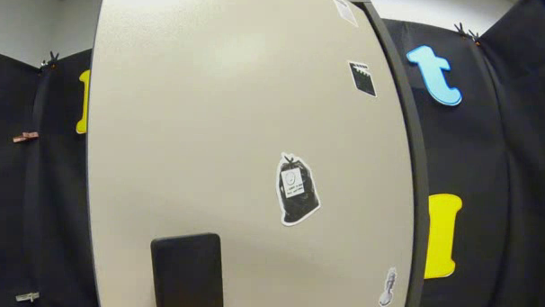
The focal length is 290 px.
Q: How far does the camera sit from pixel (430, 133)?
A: It's 91.6 cm away.
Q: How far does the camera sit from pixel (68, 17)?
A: It's 129.7 cm away.
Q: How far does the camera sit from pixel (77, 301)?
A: It's 72.3 cm away.
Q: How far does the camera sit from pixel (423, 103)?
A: It's 93.7 cm away.
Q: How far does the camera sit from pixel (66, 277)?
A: It's 73.9 cm away.
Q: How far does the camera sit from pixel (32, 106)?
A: It's 88.3 cm away.
